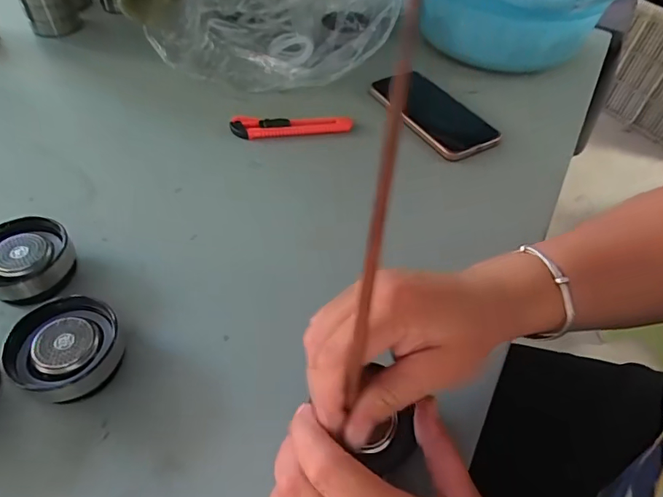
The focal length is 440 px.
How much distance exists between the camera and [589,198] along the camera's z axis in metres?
1.594

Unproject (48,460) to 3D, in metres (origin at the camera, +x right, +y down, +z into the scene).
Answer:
(-0.172, 0.129, 0.270)

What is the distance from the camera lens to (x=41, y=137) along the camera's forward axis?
0.492 meters

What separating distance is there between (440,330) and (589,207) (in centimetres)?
160.9

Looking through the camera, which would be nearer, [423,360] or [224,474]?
[423,360]

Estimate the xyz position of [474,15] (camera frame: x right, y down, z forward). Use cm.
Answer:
(17.2, -28.0, 53.2)

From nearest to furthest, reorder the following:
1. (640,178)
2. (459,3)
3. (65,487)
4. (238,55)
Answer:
(65,487), (459,3), (238,55), (640,178)

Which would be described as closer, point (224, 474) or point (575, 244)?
point (224, 474)

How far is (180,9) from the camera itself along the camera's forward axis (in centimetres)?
60.5

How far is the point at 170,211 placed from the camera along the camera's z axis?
16.55 inches

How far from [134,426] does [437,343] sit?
0.202 meters

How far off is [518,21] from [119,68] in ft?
1.634

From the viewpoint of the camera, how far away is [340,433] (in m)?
0.223

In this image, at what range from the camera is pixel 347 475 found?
0.206 m

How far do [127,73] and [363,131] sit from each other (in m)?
0.313

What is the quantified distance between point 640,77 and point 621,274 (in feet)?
5.986

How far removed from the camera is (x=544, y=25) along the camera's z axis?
51.9 cm

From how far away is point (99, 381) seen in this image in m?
0.302

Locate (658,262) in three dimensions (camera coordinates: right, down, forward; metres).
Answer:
(0.226, 0.010, 0.306)

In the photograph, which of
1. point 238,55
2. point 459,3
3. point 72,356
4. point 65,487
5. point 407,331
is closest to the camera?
point 407,331

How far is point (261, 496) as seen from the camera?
279mm

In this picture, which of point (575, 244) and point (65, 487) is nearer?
point (65, 487)

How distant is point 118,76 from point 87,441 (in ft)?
1.466
